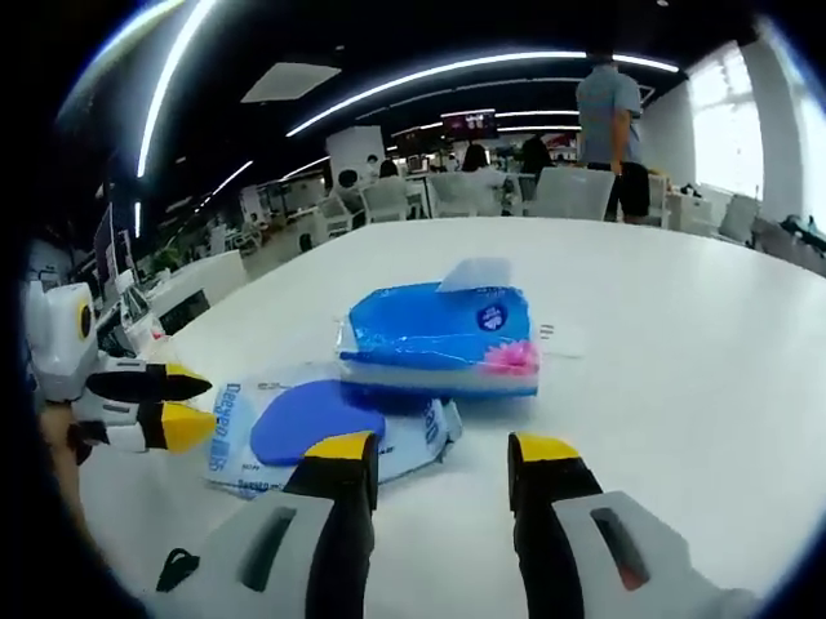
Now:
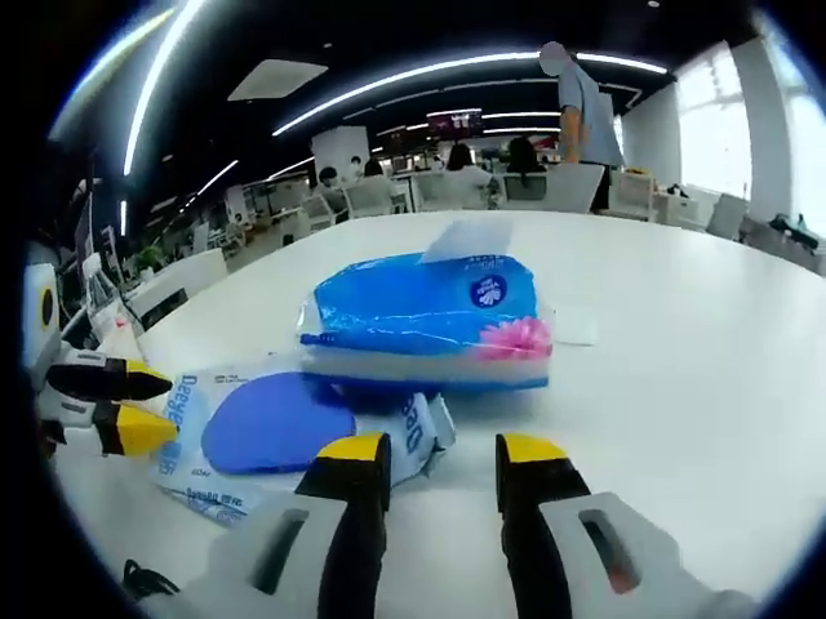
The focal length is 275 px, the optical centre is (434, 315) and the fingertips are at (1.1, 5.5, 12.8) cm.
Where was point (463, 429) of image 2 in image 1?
[470, 427]
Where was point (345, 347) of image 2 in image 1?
[377, 363]
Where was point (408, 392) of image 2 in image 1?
[427, 398]
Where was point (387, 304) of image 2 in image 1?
[410, 327]
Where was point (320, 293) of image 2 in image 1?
[354, 316]
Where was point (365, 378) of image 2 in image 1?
[393, 387]
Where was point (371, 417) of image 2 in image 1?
[395, 417]
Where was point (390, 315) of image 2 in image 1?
[413, 335]
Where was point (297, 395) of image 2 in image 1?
[333, 399]
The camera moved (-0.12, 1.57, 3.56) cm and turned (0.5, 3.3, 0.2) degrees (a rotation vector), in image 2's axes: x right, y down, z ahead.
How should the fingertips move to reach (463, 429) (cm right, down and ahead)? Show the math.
Same point in image 1: (470, 427)
Lens distortion: small
Corrected for the turn = (470, 427) rotated by (-0.5, -3.3, -0.2) degrees = (454, 429)
Parallax in x = 454 - 463 = -9 px, too small to triangulate
Depth ≈ 14.0 cm
Right of the camera ≈ 1.6 cm
Down from the camera ≈ 6.2 cm
Offset = (right, down, depth) - fingertips = (1.6, 6.2, 14.0) - (1.1, 5.5, 12.8) = (0.5, 0.7, 1.2) cm
If I closed now, would that point be between the fingertips? maybe
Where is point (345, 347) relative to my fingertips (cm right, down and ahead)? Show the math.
Same point in image 1: (377, 363)
Lens distortion: small
Corrected for the turn = (377, 363) rotated by (-0.5, -3.3, -0.2) degrees = (360, 366)
Parallax in y = 366 - 347 = 19 px
Pixels from centre = 366 - 315 = 51 px
Depth = (focal length × move down - pixels from centre × move ahead) / parallax = (275 × 1.57 - 51 × 3.56) / 19 = (431.75 - 181.56) / 19 = 250.19 / 19 = 13.2 cm
Right of the camera ≈ -4.5 cm
Down from the camera ≈ 1.6 cm
Offset = (right, down, depth) - fingertips = (-4.5, 1.6, 13.2) - (1.1, 5.5, 12.8) = (-5.6, -3.9, 0.4) cm
If I closed now, would that point be between the fingertips? no
